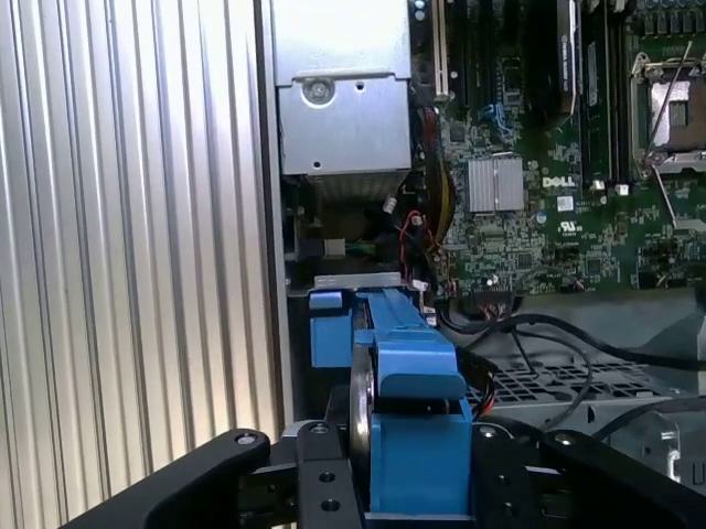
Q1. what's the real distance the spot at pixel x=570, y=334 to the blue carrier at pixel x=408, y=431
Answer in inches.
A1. 12.8 in

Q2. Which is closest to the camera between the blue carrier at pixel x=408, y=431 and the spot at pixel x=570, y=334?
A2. The blue carrier at pixel x=408, y=431

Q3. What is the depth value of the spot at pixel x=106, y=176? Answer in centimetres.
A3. 37.2 cm

